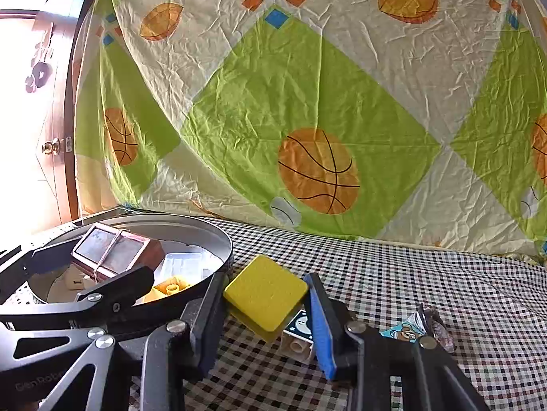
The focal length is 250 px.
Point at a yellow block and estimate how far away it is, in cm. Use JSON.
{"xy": [266, 297], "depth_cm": 10.2}
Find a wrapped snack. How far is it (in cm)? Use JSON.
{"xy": [418, 325], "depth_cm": 18.9}
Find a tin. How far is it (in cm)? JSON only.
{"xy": [218, 245], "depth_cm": 34.2}
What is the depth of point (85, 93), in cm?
53.9
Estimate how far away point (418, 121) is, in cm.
34.7
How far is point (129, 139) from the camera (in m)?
0.55
